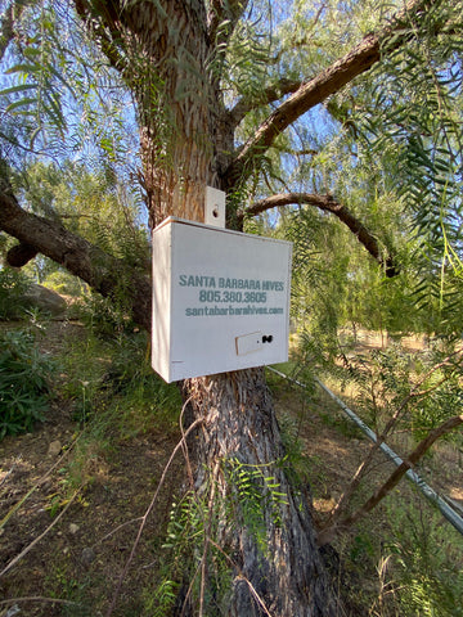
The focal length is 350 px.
Q: How broad is the white wooden box at (x=217, y=300)? Reply in plain English.
A: The width across the white wooden box at (x=217, y=300) works out to 40.3 centimeters.
Q: Camera distance of the white wooden box at (x=217, y=300)? Reply in plain English.
A: The range from the camera to the white wooden box at (x=217, y=300) is 104.1 centimeters.
